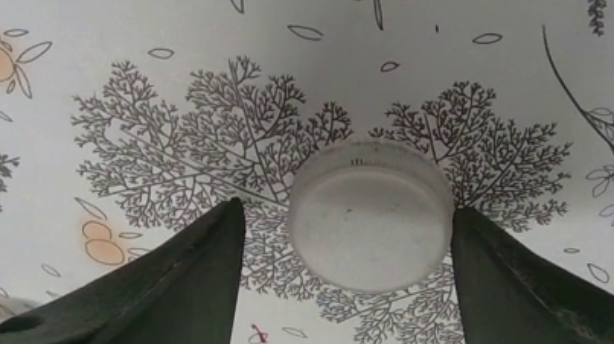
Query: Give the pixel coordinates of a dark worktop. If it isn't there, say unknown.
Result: unknown
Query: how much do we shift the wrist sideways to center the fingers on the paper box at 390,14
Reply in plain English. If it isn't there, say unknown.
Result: unknown
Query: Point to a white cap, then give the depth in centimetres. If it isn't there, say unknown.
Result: 367,215, 13.9 cm
